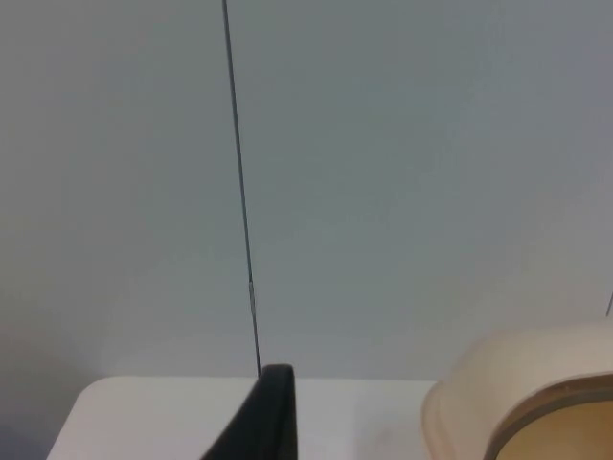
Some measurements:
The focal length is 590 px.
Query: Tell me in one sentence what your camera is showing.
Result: A plain upright wall with a thin dark line running down it rises behind a white surface, with a black pointed shape at the bottom and a rounded cream object with a tan area inside its dark edge at the lower right.
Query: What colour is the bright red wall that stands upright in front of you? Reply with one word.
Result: Grey
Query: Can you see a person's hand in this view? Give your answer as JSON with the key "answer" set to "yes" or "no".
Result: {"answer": "no"}
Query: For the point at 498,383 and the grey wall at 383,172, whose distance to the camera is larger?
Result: The grey wall, I'd say.
